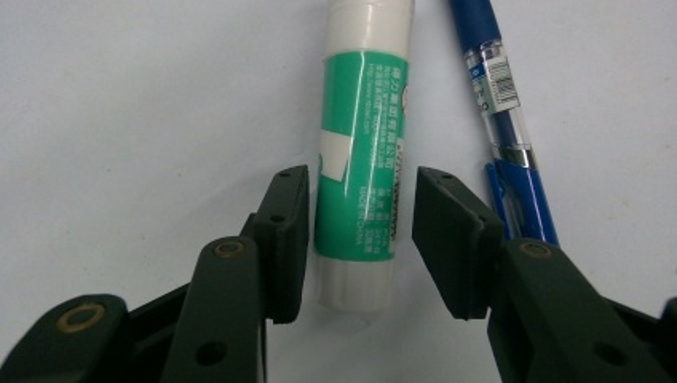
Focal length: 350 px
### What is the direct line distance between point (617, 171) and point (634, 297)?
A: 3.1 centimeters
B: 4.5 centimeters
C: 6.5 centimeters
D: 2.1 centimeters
B

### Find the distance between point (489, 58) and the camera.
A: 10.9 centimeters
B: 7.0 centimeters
A

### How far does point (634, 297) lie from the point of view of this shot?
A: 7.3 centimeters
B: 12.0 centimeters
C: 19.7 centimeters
B

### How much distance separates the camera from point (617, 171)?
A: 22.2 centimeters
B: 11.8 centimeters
B

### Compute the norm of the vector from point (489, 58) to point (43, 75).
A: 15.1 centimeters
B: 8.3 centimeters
A

